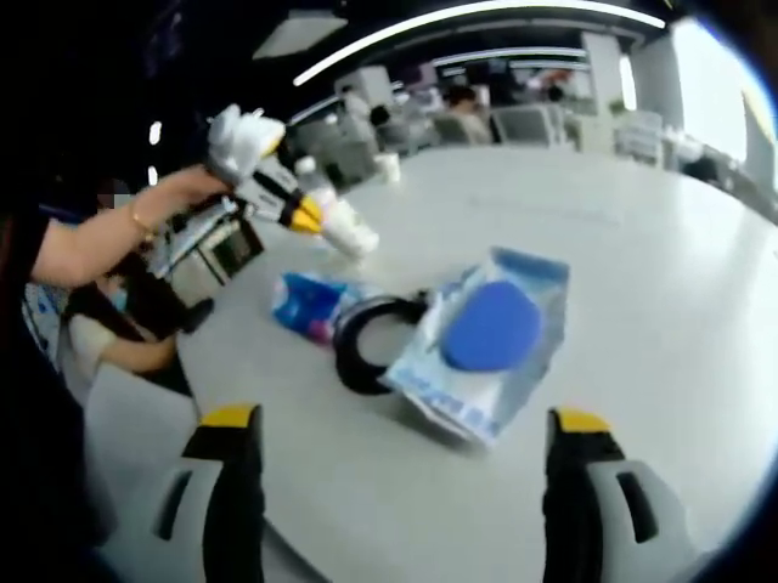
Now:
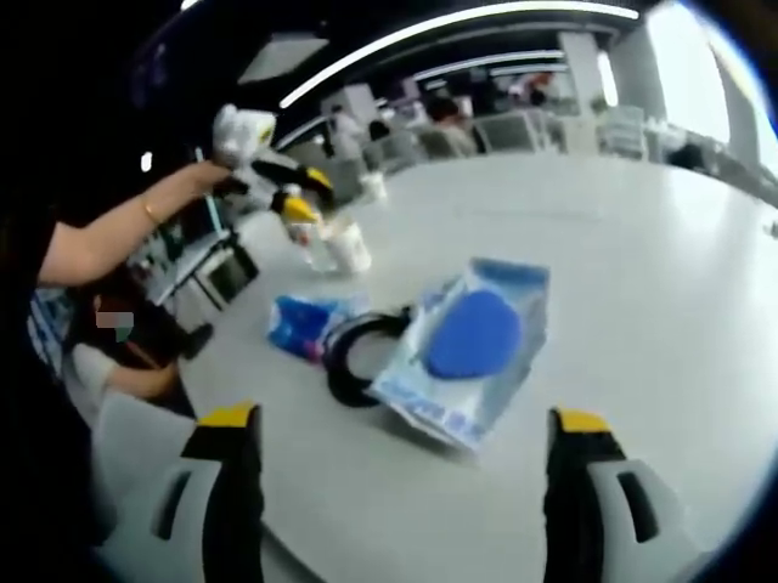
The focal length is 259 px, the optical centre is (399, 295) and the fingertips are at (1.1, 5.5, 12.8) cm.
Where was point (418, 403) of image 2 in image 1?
[435, 394]
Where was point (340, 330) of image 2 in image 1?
[352, 312]
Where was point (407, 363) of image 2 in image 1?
[424, 352]
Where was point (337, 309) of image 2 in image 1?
[348, 289]
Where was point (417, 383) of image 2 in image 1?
[434, 373]
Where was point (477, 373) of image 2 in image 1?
[495, 366]
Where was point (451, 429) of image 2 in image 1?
[470, 424]
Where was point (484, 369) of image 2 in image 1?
[503, 363]
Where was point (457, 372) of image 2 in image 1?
[475, 364]
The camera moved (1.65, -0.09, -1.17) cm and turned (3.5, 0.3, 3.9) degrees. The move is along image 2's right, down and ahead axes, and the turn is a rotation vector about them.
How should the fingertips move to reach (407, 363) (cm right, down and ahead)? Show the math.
Match in image 1: (424, 352)
Lens distortion: small
Corrected for the turn = (424, 352) rotated by (-3.5, -0.3, -3.9) degrees = (427, 367)
Disparity in x = 427 − 407 = 20 px
Pixels from centre = 427 − 399 = 28 px
Depth = (focal length × move right − pixels from centre × move ahead) / disparity = (259 × 1.65 − 28 × (-1.17)) / 20 = (427.35 − (-32.76)) / 20 = 460.11 / 20 = 23.0 cm
Right of the camera ≈ 0.7 cm
Down from the camera ≈ 6.2 cm
Offset = (right, down, depth) − fingertips = (0.7, 6.2, 23.0) − (1.1, 5.5, 12.8) = (-0.4, 0.7, 10.2) cm
Between the fingers? no
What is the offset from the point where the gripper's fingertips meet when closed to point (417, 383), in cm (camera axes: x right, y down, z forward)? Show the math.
Match in image 1: (434, 373)
Lens distortion: small
Corrected for the turn = (434, 373) rotated by (-3.5, -0.3, -3.9) degrees = (439, 388)
Disparity in x = 439 − 417 = 22 px
Pixels from centre = 439 − 399 = 40 px
Depth = (focal length × move right − pixels from centre × move ahead) / disparity = (259 × 1.65 − 40 × (-1.17)) / 22 = (427.35 − (-46.8)) / 22 = 474.15 / 22 = 21.6 cm
Right of the camera ≈ 1.5 cm
Down from the camera ≈ 7.6 cm
Offset = (right, down, depth) − fingertips = (1.5, 7.6, 21.6) − (1.1, 5.5, 12.8) = (0.4, 2.1, 8.8) cm
Between the fingers? no
